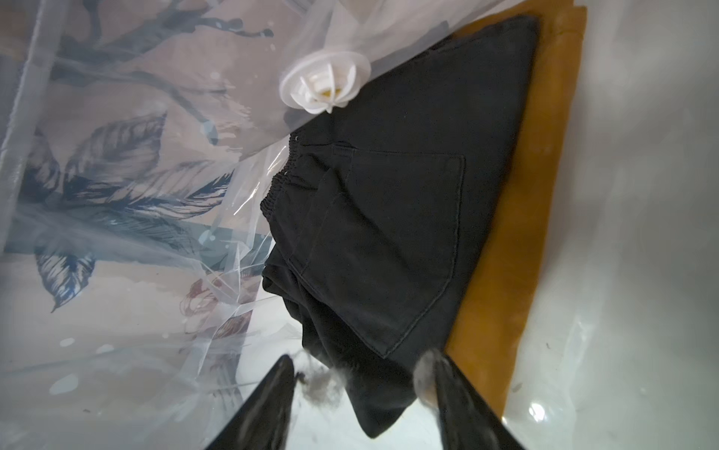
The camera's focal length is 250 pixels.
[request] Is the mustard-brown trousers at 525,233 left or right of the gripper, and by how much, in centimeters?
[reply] Roughly 9.9cm right for the mustard-brown trousers at 525,233.
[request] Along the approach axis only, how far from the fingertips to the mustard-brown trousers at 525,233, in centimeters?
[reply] It's 7.3cm.
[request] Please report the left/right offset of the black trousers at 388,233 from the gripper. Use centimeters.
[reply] Looks like 2.1cm right.
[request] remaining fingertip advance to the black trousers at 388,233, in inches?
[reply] Estimated 4.5in.
